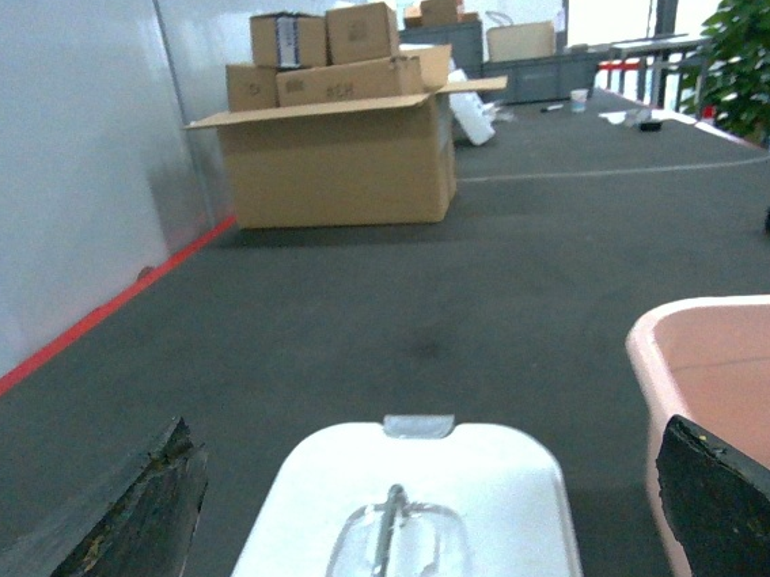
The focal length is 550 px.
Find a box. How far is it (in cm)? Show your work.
Position in the image: (361, 31)
Edges: (329, 37), (396, 27)
Span in pixels = sqrt((396 - 329)**2 + (37 - 27)**2) = 68 px
True span ~ 13.7 cm
Depth = focal length * true span / span in pixels = 550 * 13.7 / 68 = 110.8 cm
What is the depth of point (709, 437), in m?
0.089
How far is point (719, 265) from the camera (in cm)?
79.2
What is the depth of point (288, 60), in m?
1.094
